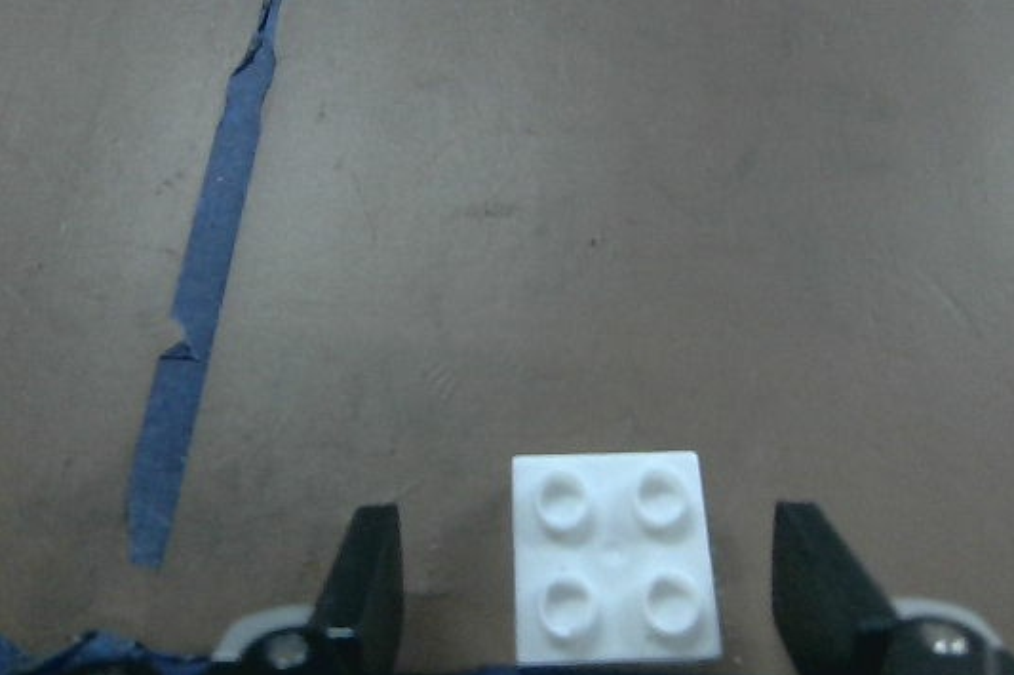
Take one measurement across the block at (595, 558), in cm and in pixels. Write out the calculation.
True span ≈ 3.1 cm
Edge pixels: (515, 561), (707, 555)
Apparent span = √((707 − 515)² + (561 − 555)²) = 192 px
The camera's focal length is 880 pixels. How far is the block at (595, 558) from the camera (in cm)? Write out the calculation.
Depth = focal length × true span ÷ apparent span = 880 × 3.1 ÷ 192 = 14.2 cm
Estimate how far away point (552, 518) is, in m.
0.142
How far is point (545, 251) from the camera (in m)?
0.189
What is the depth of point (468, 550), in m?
0.162
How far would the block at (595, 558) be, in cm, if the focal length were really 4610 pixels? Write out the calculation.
Depth = focal length × true span ÷ apparent span = 4610 × 3.1 ÷ 192 = 74.4 cm
